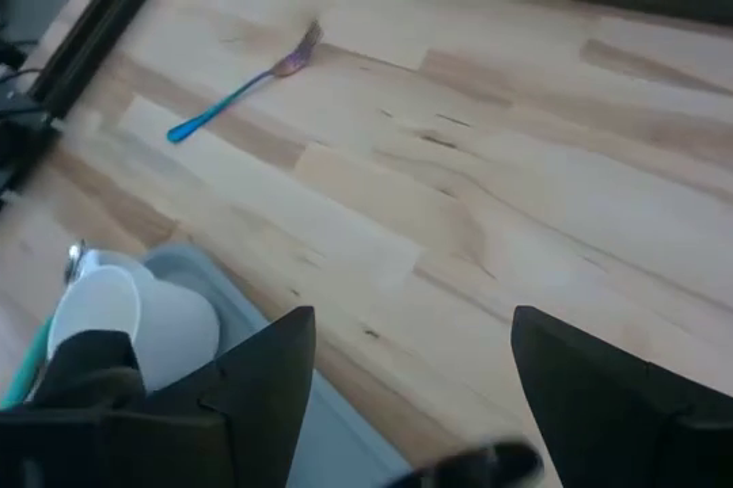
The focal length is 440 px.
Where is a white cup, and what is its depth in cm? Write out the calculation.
Pixel: (109, 315)
Edge pixels: (61, 299), (217, 348)
Apparent size = √((217 - 61)² + (348 - 299)²) = 164 px
Physical size ≈ 11.6 cm
Depth = focal length × physical size / apparent size = 440 × 11.6 / 164 = 31.1 cm
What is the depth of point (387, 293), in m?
0.326
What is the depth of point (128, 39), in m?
0.564
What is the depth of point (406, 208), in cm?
34.1
